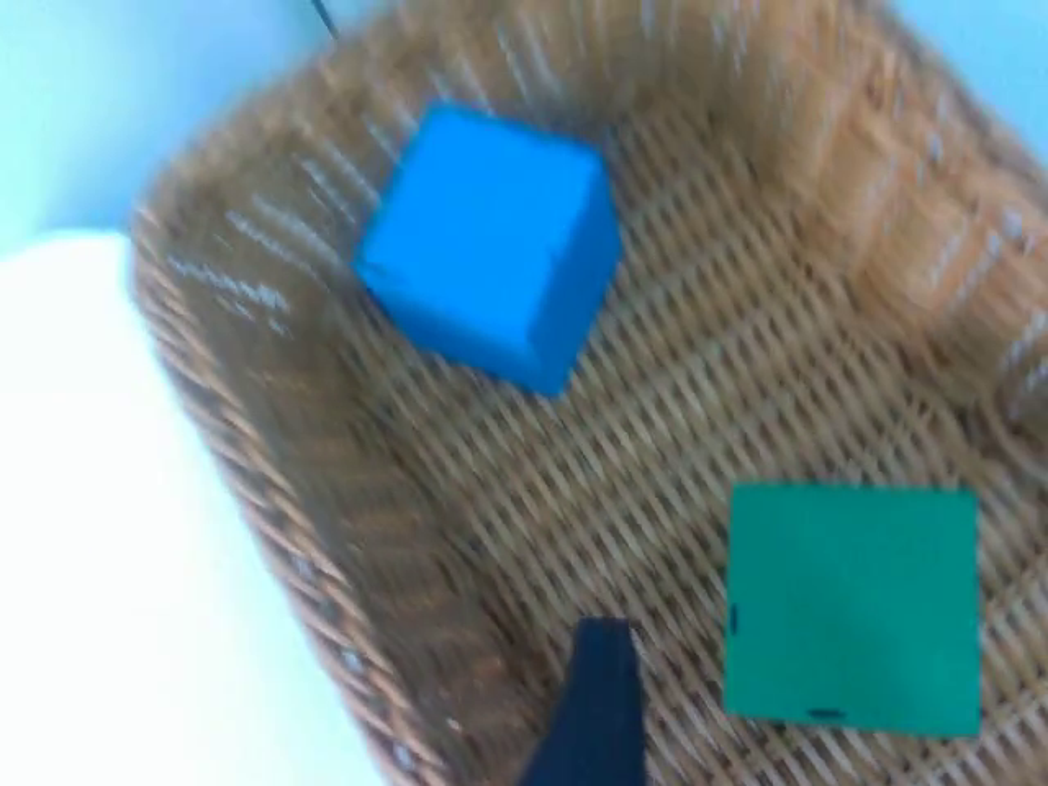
open gripper how much for the blue cube at [488, 246]?
(A) 2.7 in (B) 1.3 in (C) 0.6 in (D) 0.3 in
-> A
Which of the green cube at [852, 605] and the blue cube at [488, 246] is at the greater distance from the camera?
(A) the blue cube (B) the green cube
-> A
Tell me how far it is between the green cube at [852, 605] and the blue cube at [488, 246].
(A) 10.2 in (B) 2.2 in (C) 22.2 in (D) 4.7 in
-> D
